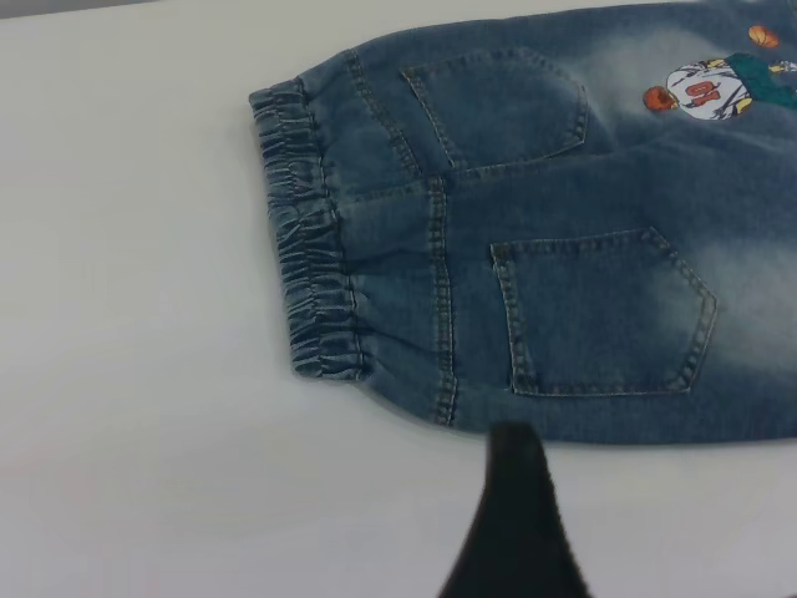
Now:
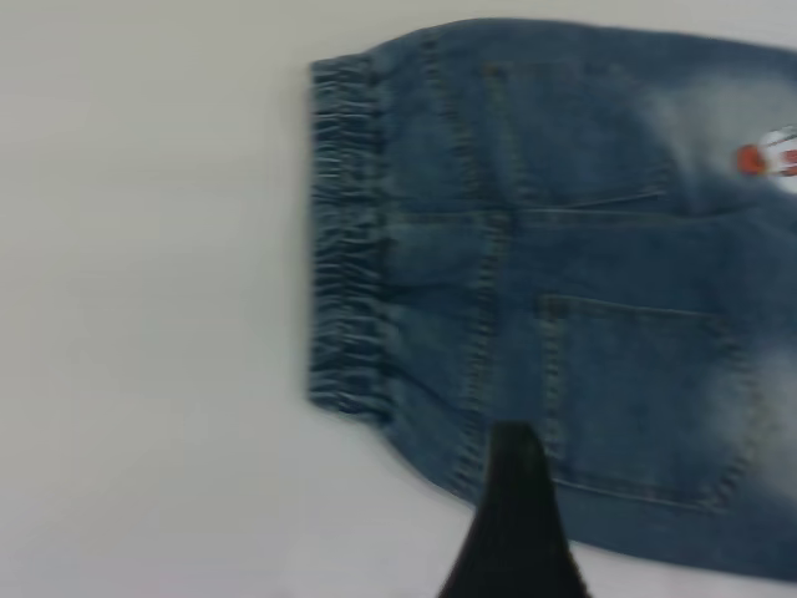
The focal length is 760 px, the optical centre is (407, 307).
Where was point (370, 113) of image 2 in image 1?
[309, 126]
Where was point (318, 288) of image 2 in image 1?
[286, 275]
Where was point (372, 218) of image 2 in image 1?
[324, 206]
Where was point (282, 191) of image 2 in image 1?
[244, 204]
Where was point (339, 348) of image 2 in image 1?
[314, 319]
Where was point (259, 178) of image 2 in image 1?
[222, 198]
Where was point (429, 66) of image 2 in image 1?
[355, 80]
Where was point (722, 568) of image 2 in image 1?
[702, 444]
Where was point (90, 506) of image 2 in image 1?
[114, 490]
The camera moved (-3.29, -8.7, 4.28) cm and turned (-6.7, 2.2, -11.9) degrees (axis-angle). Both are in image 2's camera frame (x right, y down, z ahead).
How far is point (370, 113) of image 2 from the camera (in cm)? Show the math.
Match in image 1: (309, 126)
Lens distortion: small
Without the rotation = (309, 126) rotated by (6.7, -2.2, 11.9) degrees = (326, 8)
Parallax in y = 8 - 113 = -105 px
Pixels from centre = 8 - 307 = -299 px
Depth = (focal length · move down - pixels from centre · move ahead) / parallax = (760 · (-8.7) - (-299) · 4.28) / (-105) = (-6612 - (-1279.72)) / (-105) = -5332.28 / (-105) = 50.8 cm
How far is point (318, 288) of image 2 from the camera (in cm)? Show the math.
Match in image 1: (286, 275)
Lens distortion: small
Without the rotation = (286, 275) rotated by (6.7, -2.2, 11.9) degrees = (273, 157)
Parallax in y = 157 - 288 = -131 px
Pixels from centre = 157 - 307 = -150 px
Depth = (focal length · move down - pixels from centre · move ahead) / parallax = (760 · (-8.7) - (-150) · 4.28) / (-131) = (-6612 - (-642)) / (-131) = -5970 / (-131) = 45.6 cm
